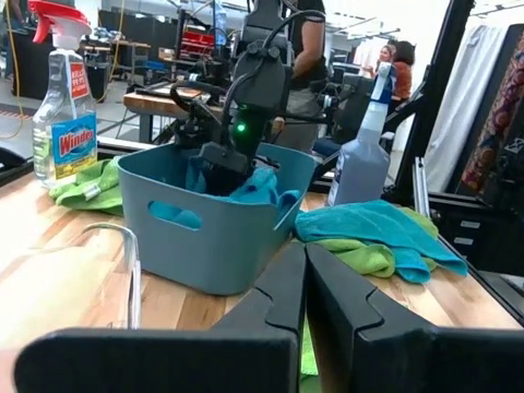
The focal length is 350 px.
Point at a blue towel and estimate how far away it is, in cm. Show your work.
Pixel: (371, 222)
Edges: (314, 211), (466, 267)
Apparent span = √((466 − 314)² + (267 − 211)²) = 162 px
True span ≈ 24.3 cm
Depth = focal length × true span / apparent span = 350 × 24.3 / 162 = 52.5 cm
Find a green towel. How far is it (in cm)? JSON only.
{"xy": [90, 194], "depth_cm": 51.6}
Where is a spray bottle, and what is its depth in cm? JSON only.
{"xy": [66, 143], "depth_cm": 55.3}
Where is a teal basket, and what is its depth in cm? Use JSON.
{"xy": [213, 255], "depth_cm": 37.1}
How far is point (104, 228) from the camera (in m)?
0.488
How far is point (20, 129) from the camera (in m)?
3.617
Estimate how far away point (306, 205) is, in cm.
71.4
